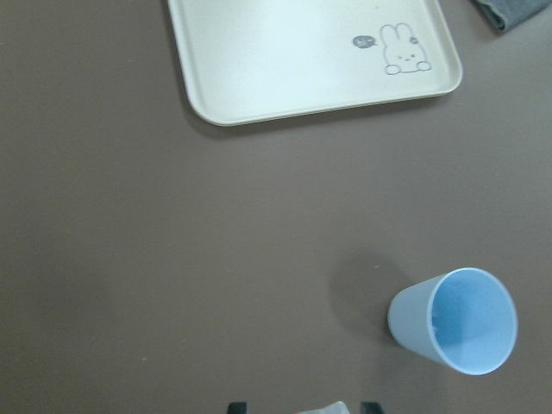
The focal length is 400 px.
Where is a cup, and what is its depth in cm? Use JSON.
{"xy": [454, 318], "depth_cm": 36.9}
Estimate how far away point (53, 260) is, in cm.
32.2
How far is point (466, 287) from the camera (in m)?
0.352
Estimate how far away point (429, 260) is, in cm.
39.5
